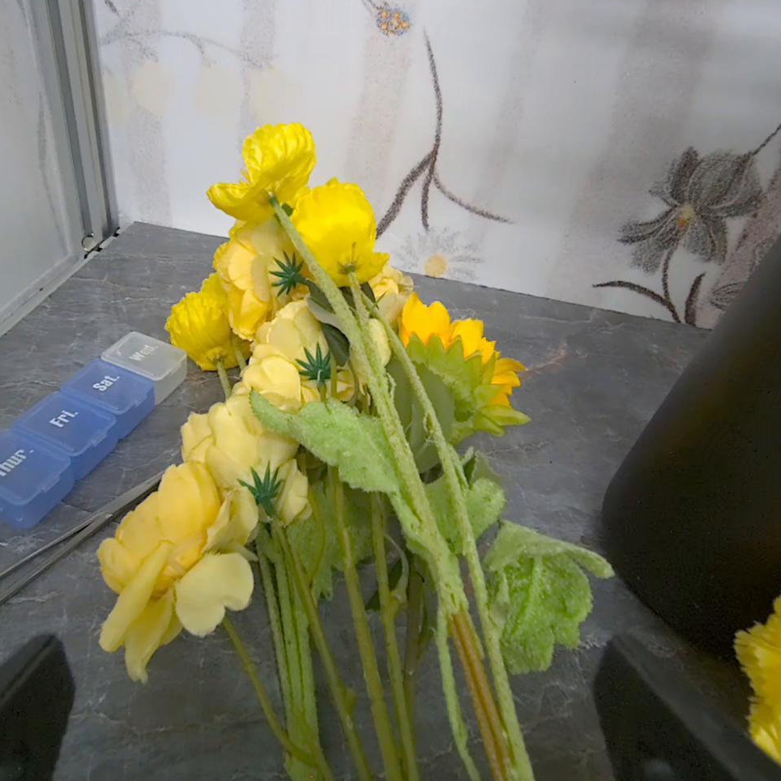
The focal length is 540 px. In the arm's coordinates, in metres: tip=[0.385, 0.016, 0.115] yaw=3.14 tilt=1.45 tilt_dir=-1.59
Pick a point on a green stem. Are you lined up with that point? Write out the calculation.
Green stem: pixel (315, 758)
Where the gripper would land if lowered vertically: below the image
Gap right in the image ≈ 0.007 m
Gap up in the image ≈ 0.024 m
Image right, in the arm's axes = (cos(yaw), sin(yaw)) = (cos(3.14), sin(3.14)) = (-1.000, 0.002)
Image up, in the arm's axes = (-sin(yaw), cos(yaw)) = (-0.002, -1.000)
Move = gap right · image right + gap up · image up = 0.007 · (-1.000, 0.002) + 0.024 · (-0.002, -1.000) = (-0.007, -0.024) m
Target = tip + move = (0.385, 0.016) + (-0.007, -0.024) = (0.378, -0.008) m
Length of the move = √((-0.007)² + (-0.024)²) = 0.025 m
Lined up (within 0.02 m)? 0.025 ≥ 0.02, so no
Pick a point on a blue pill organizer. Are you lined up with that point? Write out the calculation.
Blue pill organizer: pixel (18, 475)
Where the gripper would land if lowered vertically: below the image
Gap right in the image ≈ -0.119 m
Gap up in the image ≈ 0.110 m
Image right, in the arm's axes = (cos(yaw), sin(yaw)) = (cos(3.14), sin(3.14)) = (-1.000, 0.002)
Image up, in the arm's axes = (-sin(yaw), cos(yaw)) = (-0.002, -1.000)
Move = gap right · image right + gap up · image up = -0.119 · (-1.000, 0.002) + 0.110 · (-0.002, -1.000) = (0.119, -0.110) m
Target = tip + move = (0.385, 0.016) + (0.119, -0.110) = (0.504, -0.094) m
Length of the move = √(0.119² + (-0.110)²) = 0.162 m
Lined up (within 0.02 m)? 0.162 ≥ 0.02, so no
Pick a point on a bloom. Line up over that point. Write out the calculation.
Bloom: pixel (277, 151)
Where the gripper would land if lowered vertically: below the image
Gap right in the image ≈ -0.023 m
Gap up in the image ≈ 0.181 m
Image right, in the arm's axes = (cos(yaw), sin(yaw)) = (cos(3.14), sin(3.14)) = (-1.000, 0.002)
Image up, in the arm's axes = (-sin(yaw), cos(yaw)) = (-0.002, -1.000)
Move = gap right · image right + gap up · image up = -0.023 · (-1.000, 0.002) + 0.181 · (-0.002, -1.000) = (0.023, -0.181) m
Target = tip + move = (0.385, 0.016) + (0.023, -0.181) = (0.408, -0.165) m
Length of the move = √(0.023² + (-0.181)²) = 0.182 m
Lined up already (within 0.02 m)? 0.182 ≥ 0.02, so no
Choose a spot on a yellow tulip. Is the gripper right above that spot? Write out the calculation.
Yellow tulip: pixel (331, 218)
Where the gripper would land if lowered vertically: below the image
Gap right in the image ≈ 0.003 m
Gap up in the image ≈ 0.180 m
Image right, in the arm's axes = (cos(yaw), sin(yaw)) = (cos(3.14), sin(3.14)) = (-1.000, 0.002)
Image up, in the arm's axes = (-sin(yaw), cos(yaw)) = (-0.002, -1.000)
Move = gap right · image right + gap up · image up = 0.003 · (-1.000, 0.002) + 0.180 · (-0.002, -1.000) = (-0.003, -0.180) m
Target = tip + move = (0.385, 0.016) + (-0.003, -0.180) = (0.382, -0.164) m
Length of the move = √((-0.003)² + (-0.180)²) = 0.180 m
Lined up (within 0.02 m)? 0.180 ≥ 0.02, so no
